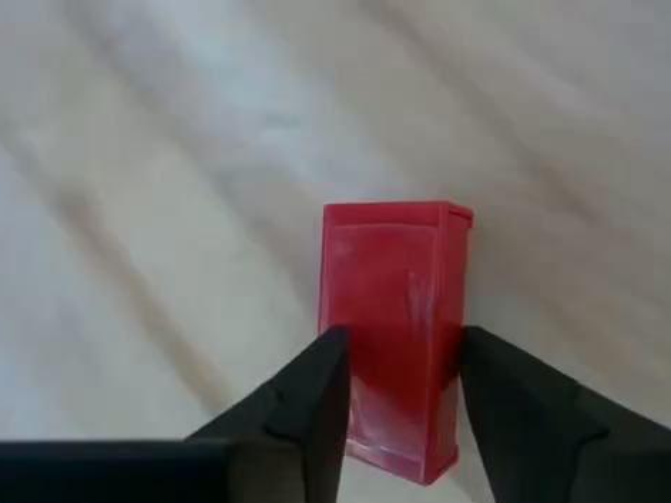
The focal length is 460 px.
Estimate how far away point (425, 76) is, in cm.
11.7
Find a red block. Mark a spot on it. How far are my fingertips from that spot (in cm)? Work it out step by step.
Where the fingertips would meet: at (403, 342), depth: about 11.0 cm
Red block: at (393, 242), depth: about 10.2 cm
Ahead = object depth - fingertip depth = 10.2 - 11.0 = -0.8 cm
Right of the fingertips: about -0.3 cm
Down from the fingertips: about -2.3 cm
Straight-line distance = sqrt(ahead^2 + right^2 + down^2) = sqrt((-0.8)^2 + (-0.3)^2 + (-2.3)^2) = 2.5 cm
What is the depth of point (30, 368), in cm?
15.7
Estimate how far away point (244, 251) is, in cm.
13.3
